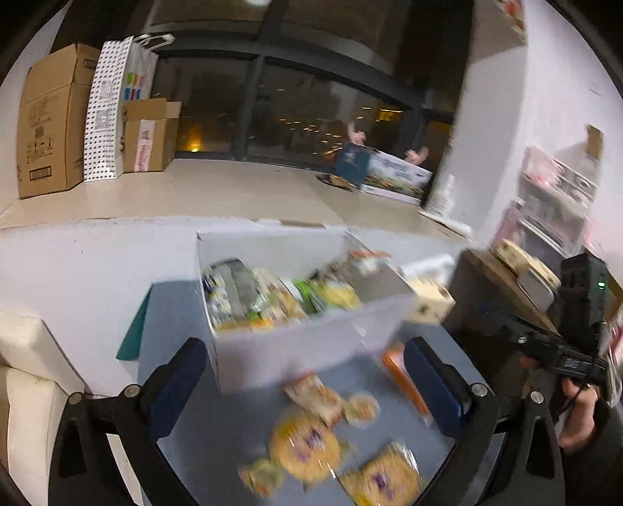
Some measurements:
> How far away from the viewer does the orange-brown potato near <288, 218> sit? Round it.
orange-brown potato not visible
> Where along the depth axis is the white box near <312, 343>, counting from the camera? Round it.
~26 cm
